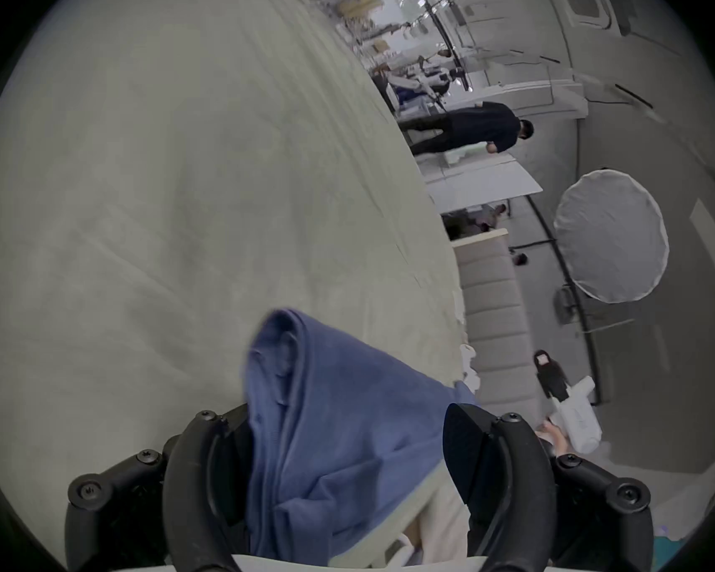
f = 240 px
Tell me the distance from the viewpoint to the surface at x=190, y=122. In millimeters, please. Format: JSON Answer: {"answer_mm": 93}
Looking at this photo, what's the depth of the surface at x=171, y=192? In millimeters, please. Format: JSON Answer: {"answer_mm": 87}
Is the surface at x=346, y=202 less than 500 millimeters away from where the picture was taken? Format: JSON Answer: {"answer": true}
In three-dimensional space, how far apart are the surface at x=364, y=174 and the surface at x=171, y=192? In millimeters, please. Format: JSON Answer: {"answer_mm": 292}
